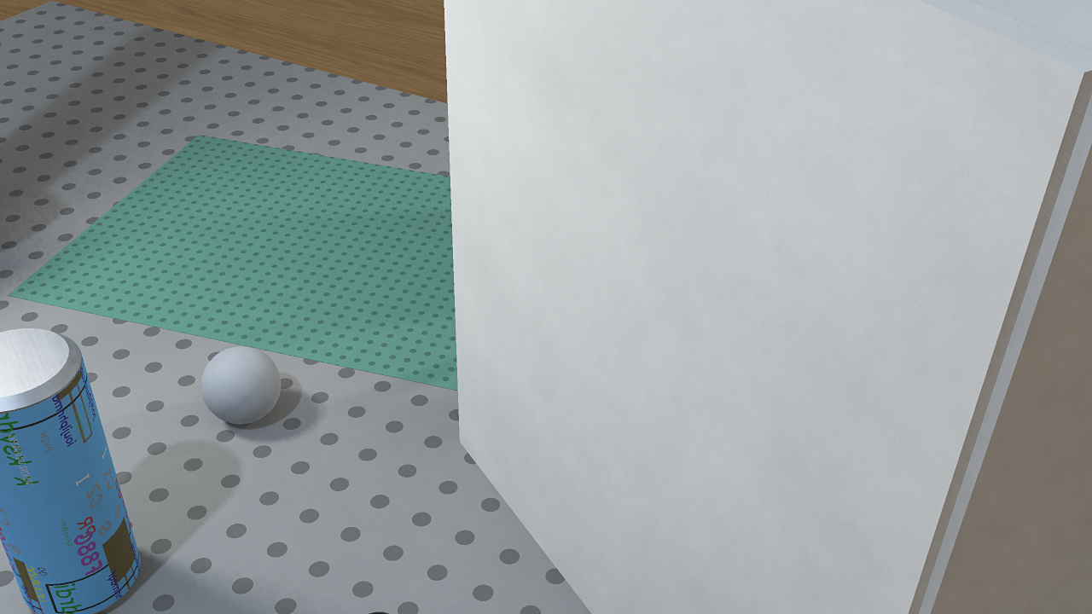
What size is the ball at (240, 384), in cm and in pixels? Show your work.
Actual size ~ 4.1 cm
Opposite edges: (223, 420), (258, 350)
Apparent size = sqrt((258 - 223)**2 + (420 - 350)**2) = 78 px
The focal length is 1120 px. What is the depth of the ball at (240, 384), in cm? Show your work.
Distance = focal length * actual size / apparent size = 1120 * 4.1 / 78 = 58.9 cm
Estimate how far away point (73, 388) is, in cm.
45.5
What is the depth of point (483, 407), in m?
0.57
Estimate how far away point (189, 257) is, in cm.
75.7
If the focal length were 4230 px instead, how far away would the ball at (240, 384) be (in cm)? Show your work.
Distance = focal length * actual size / apparent size = 4230 * 4.1 / 78 = 222.3 cm
